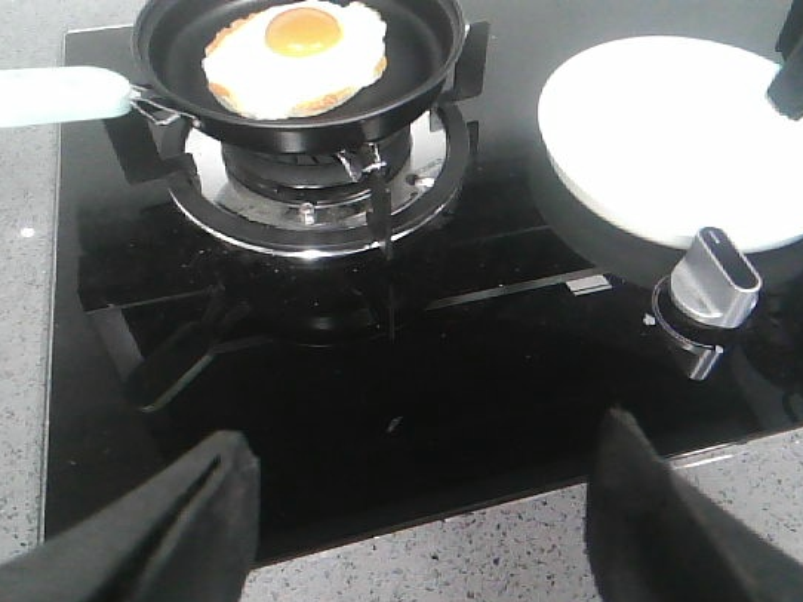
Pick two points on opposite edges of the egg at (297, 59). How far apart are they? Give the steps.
Physical span: about 9.2 cm
Opposite edges: (206, 75), (384, 45)
Span in pixels = sqrt((384 - 206)^2 + (75 - 45)^2) = 181 px
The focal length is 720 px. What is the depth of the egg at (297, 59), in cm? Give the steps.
Depth = focal length * physical span / span in pixels = 720 * 9.2 / 181 = 36.6 cm
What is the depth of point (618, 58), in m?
0.477
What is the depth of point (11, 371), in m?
0.337
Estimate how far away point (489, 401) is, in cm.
33.1
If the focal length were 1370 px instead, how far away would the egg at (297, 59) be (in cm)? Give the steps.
Depth = focal length * physical span / span in pixels = 1370 * 9.2 / 181 = 69.6 cm
